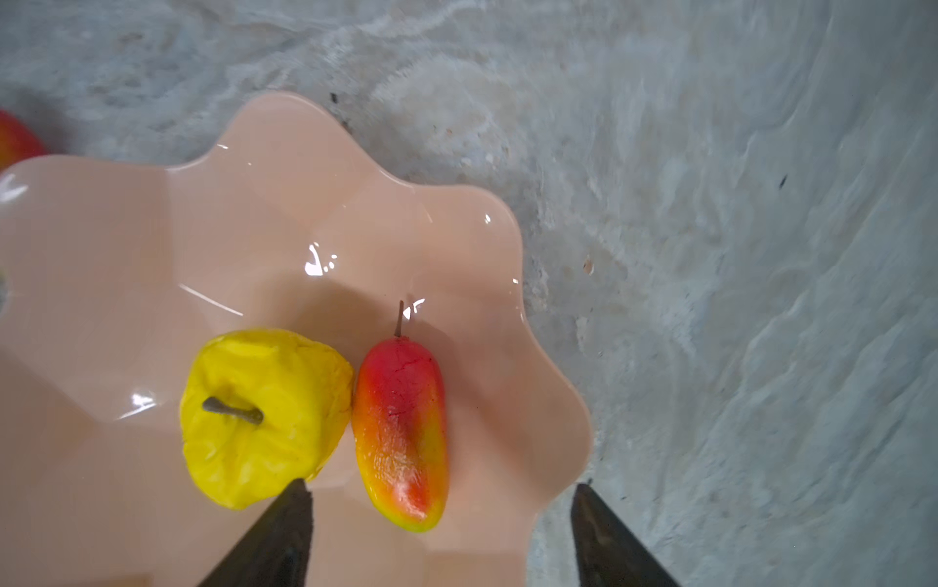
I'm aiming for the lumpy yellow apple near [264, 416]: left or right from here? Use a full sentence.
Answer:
To center on the lumpy yellow apple near [264, 416], the arm must translate left.
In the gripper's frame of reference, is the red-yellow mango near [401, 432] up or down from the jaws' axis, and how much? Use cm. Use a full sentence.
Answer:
The up/down move of the end effector in its own frame that lines it up with the red-yellow mango near [401, 432] is 2.4cm down.
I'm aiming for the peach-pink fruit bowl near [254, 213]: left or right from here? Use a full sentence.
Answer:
To center on the peach-pink fruit bowl near [254, 213], the arm must translate left.
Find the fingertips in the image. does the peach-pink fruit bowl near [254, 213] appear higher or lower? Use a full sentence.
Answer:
In the image, the peach-pink fruit bowl near [254, 213] appears higher than the fingertips.
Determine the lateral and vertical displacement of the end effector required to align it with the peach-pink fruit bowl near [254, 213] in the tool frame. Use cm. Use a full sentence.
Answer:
Aligning the claw with the peach-pink fruit bowl near [254, 213] in the end effector's frame takes 10.0cm to the left and 5.1cm up.
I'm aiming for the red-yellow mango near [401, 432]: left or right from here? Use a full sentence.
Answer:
To center on the red-yellow mango near [401, 432], the arm must translate left.
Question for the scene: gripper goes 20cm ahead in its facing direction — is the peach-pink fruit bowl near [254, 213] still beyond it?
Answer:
No
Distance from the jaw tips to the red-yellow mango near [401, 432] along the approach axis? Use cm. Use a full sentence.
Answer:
The remaining forward travel before the fingers are even with the red-yellow mango near [401, 432] is 4.4cm.
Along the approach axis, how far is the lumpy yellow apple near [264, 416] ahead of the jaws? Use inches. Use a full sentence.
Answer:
The forward distance from the fingertips along the gripper's axis to the lumpy yellow apple near [264, 416] is 1.4in.
